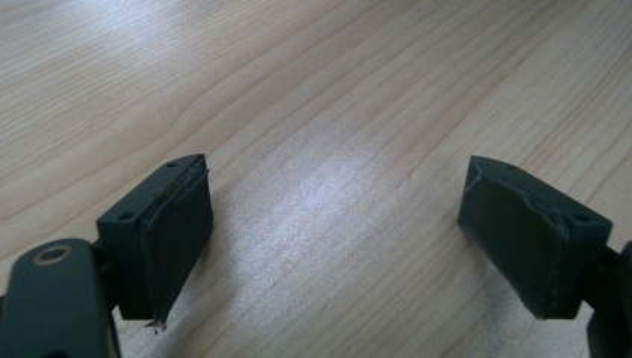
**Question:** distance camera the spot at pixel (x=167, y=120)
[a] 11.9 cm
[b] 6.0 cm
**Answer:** a

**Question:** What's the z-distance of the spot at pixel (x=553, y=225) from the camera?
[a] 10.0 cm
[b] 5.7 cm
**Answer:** b

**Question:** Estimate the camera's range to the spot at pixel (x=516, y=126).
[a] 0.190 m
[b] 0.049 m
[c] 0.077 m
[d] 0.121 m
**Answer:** d

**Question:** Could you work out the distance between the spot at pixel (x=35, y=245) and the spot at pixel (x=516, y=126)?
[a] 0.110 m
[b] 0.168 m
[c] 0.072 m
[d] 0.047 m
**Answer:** b

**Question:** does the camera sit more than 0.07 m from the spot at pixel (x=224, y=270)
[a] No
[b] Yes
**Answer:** b

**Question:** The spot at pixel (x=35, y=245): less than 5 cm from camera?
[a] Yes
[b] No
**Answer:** b

